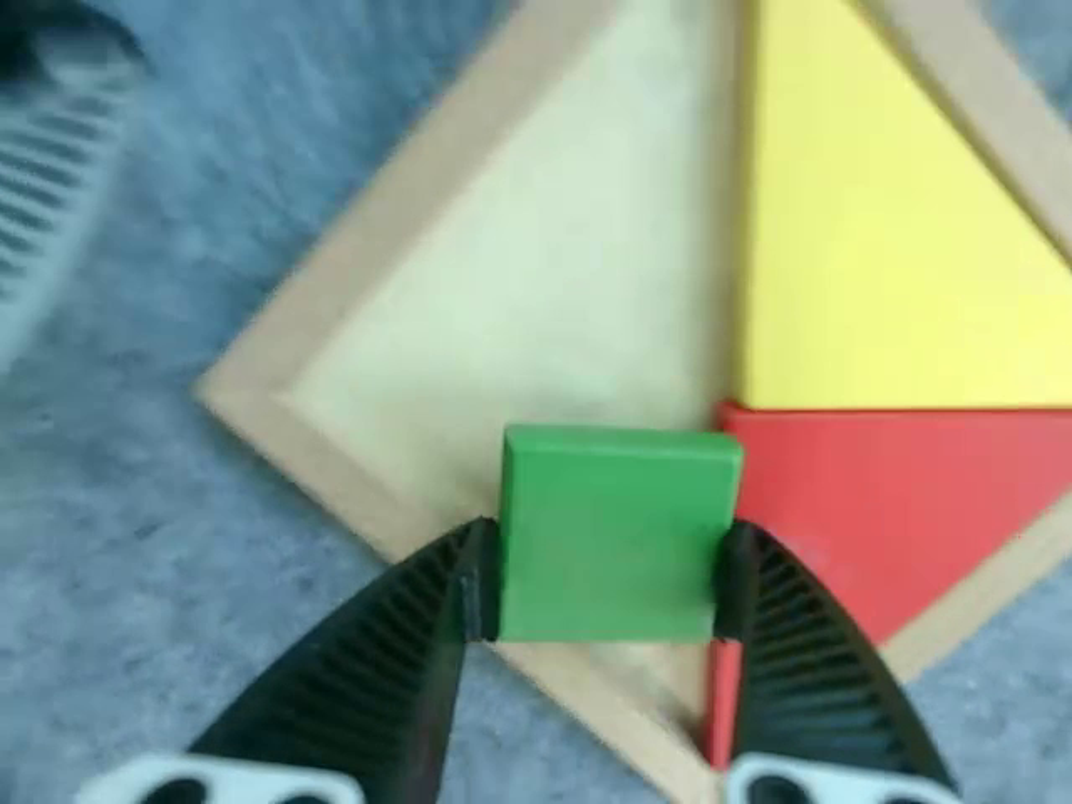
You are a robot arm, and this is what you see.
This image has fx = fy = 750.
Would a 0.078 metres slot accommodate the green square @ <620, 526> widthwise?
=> yes
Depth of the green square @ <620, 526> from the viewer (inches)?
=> about 4.4 inches
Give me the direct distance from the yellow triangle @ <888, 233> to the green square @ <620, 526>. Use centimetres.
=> about 5.8 centimetres
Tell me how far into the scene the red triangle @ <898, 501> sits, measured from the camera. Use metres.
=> about 0.121 metres
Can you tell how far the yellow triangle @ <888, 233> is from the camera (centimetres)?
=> about 11.1 centimetres
